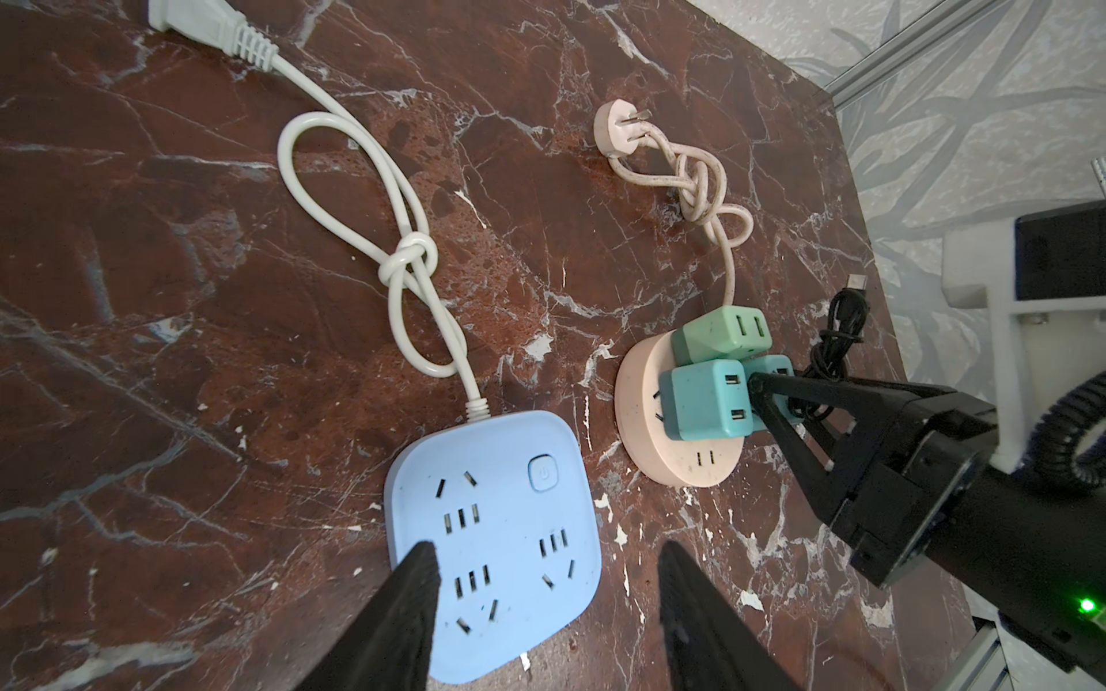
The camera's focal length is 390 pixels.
[request] What width must the gripper clear to close on the teal plug cube at [704, 392]?
[reply] ~50 mm.
